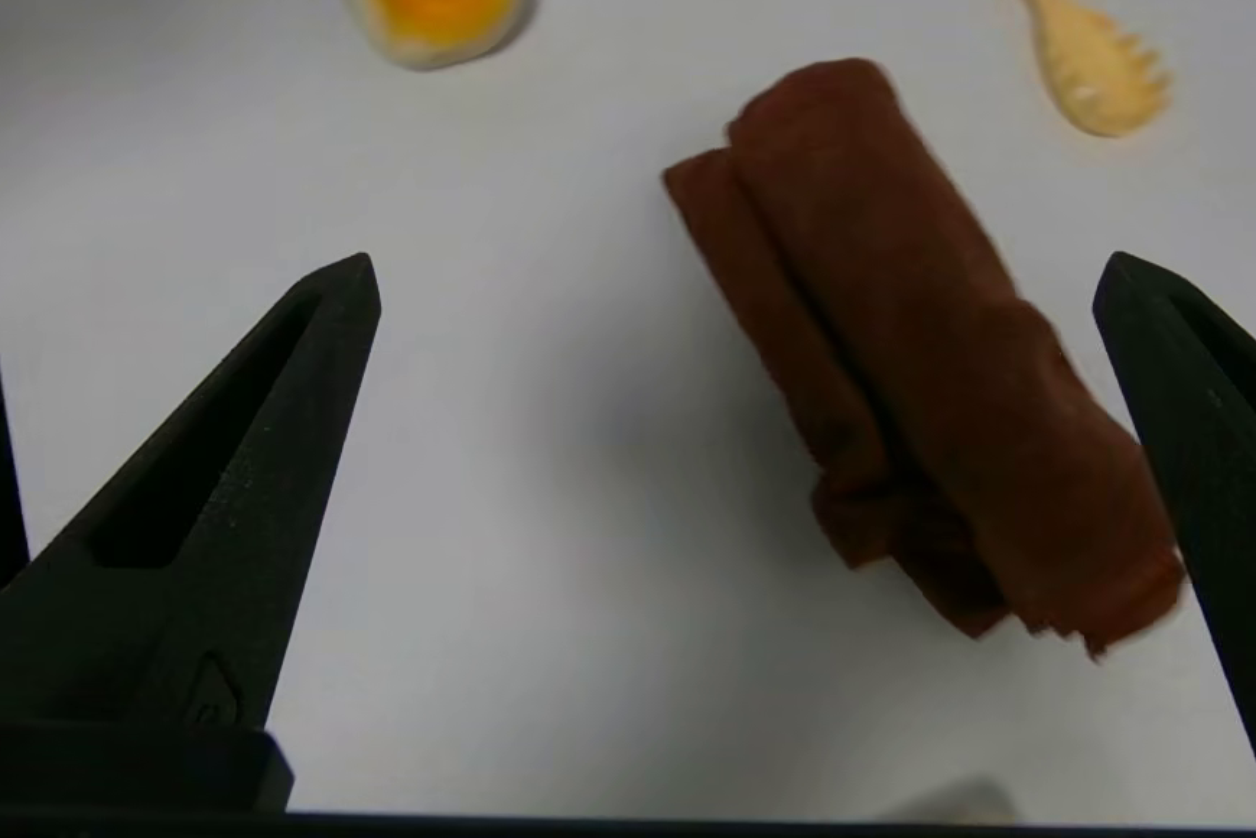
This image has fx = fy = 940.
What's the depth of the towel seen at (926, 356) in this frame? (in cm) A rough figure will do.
28cm

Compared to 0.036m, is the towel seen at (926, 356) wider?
yes

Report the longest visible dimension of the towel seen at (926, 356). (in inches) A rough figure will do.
8in

